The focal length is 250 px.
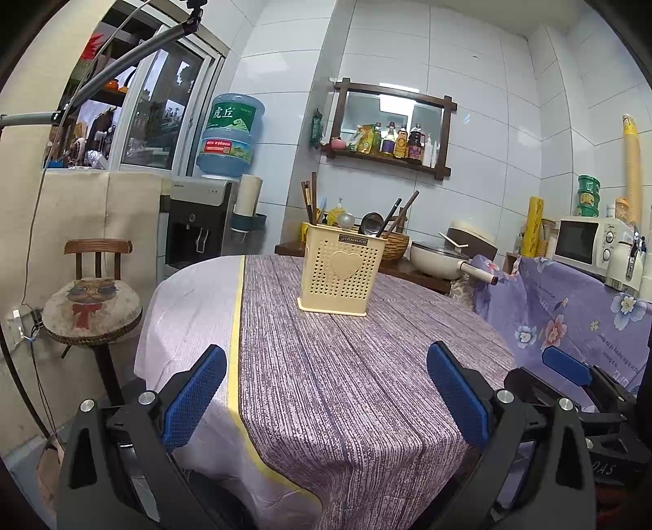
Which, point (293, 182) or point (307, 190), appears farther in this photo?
point (293, 182)

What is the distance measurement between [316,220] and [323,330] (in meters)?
0.200

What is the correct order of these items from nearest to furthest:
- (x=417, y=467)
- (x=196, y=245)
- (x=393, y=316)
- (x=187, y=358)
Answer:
1. (x=417, y=467)
2. (x=187, y=358)
3. (x=393, y=316)
4. (x=196, y=245)

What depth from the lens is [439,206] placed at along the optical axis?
52.33 inches

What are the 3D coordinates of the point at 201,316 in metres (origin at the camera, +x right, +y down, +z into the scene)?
(-0.190, 0.064, 0.342)

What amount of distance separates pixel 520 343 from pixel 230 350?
115.5 centimetres

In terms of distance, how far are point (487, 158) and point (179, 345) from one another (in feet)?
5.564

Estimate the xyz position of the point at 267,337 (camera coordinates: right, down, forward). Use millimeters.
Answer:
(-83, 89, 333)

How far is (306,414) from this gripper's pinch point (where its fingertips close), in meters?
0.125

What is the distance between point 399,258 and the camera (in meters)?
1.152

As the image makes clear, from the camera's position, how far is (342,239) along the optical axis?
42.2 cm

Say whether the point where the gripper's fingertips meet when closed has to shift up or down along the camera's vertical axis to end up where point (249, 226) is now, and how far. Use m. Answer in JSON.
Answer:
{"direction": "up", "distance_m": 0.228}

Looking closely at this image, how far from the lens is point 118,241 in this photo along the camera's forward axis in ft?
1.902

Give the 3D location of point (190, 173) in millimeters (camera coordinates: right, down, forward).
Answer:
(-681, -503, 1048)

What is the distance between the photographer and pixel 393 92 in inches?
46.87

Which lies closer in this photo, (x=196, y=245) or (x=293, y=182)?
(x=196, y=245)

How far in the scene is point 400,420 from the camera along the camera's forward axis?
0.214m

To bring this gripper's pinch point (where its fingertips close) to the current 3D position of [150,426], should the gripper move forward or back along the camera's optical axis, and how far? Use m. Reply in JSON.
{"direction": "back", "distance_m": 0.080}

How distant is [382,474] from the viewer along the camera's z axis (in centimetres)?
17.7

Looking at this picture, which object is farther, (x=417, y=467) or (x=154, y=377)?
(x=154, y=377)

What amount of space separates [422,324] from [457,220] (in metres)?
0.945

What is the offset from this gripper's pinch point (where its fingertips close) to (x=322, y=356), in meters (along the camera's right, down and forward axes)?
(-0.005, 0.073, 0.185)

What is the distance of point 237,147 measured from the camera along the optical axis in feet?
2.998

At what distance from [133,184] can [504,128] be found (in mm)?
2032

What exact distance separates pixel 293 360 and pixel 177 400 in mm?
236

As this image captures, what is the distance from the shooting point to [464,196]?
4.199ft

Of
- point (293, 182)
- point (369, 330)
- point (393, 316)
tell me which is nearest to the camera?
point (369, 330)
